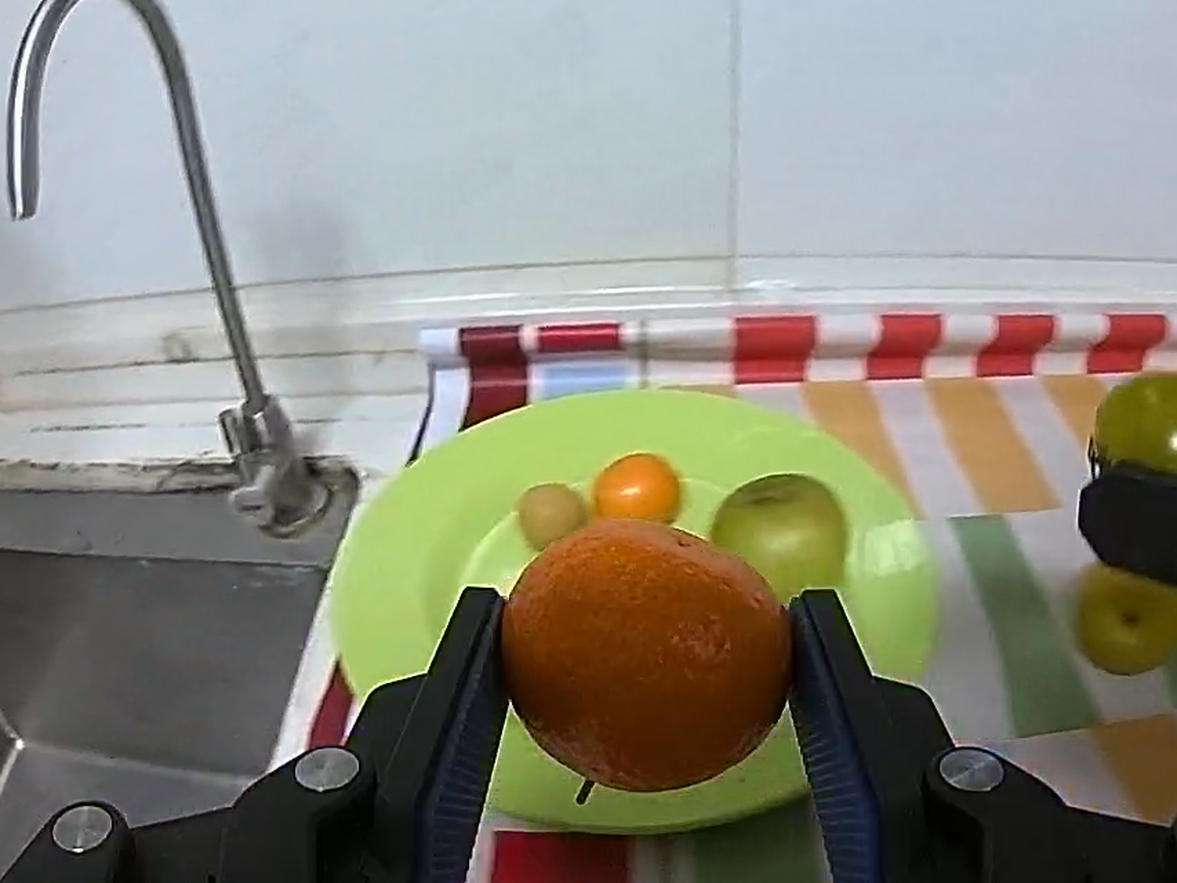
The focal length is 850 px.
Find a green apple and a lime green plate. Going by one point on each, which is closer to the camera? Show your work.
Green apple: pixel (778, 531), depth ≈ 28.3 cm
Lime green plate: pixel (406, 548), depth ≈ 32.2 cm
Depths: 28.3 < 32.2
Answer: green apple
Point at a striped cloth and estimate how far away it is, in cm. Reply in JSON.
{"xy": [934, 454], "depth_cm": 38.8}
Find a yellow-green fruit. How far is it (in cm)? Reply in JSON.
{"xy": [1129, 620], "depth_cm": 25.5}
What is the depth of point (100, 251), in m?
0.407
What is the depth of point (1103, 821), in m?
0.071
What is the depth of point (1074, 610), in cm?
30.2
